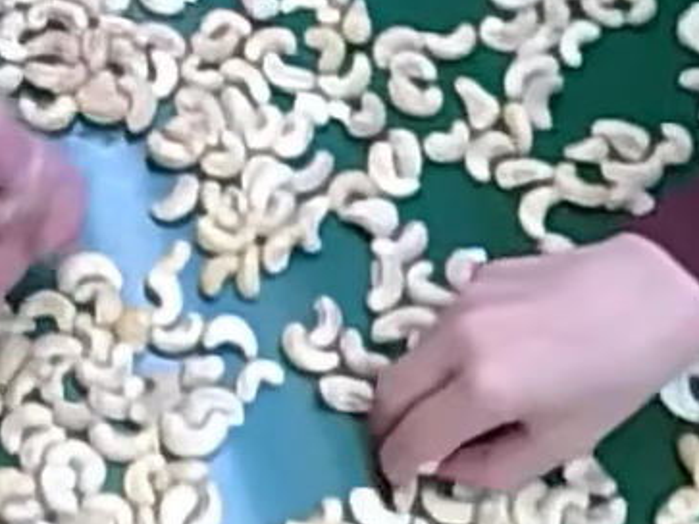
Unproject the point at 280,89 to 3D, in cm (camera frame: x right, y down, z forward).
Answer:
(-3.0, -7.3, 57.6)

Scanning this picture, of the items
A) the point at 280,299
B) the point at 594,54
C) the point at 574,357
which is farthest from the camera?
the point at 594,54

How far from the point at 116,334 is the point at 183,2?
0.505ft

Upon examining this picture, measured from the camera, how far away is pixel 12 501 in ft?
1.60

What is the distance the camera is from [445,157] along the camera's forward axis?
581 mm

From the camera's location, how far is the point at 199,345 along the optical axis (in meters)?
0.53

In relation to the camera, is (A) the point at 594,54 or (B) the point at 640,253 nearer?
(B) the point at 640,253

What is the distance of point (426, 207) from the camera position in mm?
569

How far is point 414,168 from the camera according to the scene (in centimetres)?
57.4

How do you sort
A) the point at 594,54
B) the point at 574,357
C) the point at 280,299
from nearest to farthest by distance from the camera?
the point at 574,357
the point at 280,299
the point at 594,54

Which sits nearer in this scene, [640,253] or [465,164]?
[640,253]

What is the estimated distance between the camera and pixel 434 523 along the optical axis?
1.709ft

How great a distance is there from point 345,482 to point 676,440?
13.2 centimetres

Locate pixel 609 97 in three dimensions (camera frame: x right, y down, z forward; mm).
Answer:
(107, -69, 605)

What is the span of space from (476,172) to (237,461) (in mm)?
162

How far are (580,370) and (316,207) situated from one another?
140mm

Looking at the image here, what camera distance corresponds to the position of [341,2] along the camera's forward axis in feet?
1.95

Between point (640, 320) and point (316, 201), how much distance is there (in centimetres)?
14.9

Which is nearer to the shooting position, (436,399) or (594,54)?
(436,399)

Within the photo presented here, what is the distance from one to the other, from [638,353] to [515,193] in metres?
0.13

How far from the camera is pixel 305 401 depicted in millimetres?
531

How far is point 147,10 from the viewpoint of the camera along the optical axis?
0.58 m

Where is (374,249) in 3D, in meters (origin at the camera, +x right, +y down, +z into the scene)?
(0.009, -0.005, 0.560)
